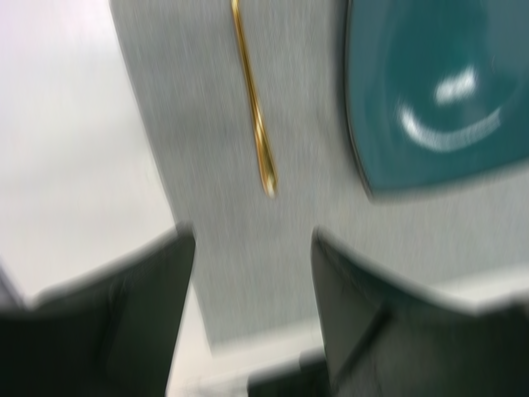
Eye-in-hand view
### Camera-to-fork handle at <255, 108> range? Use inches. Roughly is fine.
9

